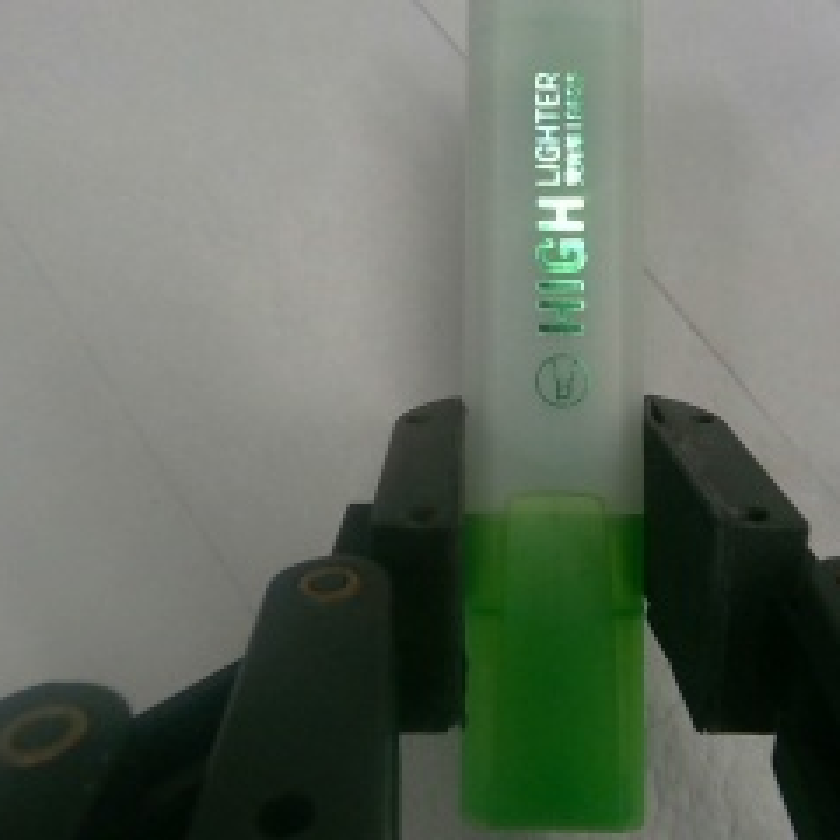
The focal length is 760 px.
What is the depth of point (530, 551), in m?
0.080
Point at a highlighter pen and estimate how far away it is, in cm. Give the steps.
Position in the image: (554, 708)
Opposite edges: (470, 414), (638, 414)
Size in the image = 638 - 470 = 168 px
Real size ≈ 1.9 cm
Distance = focal length · real size / size in the image = 760 · 1.9 / 168 = 8.6 cm
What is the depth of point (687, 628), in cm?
7.7
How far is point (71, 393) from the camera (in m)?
0.136
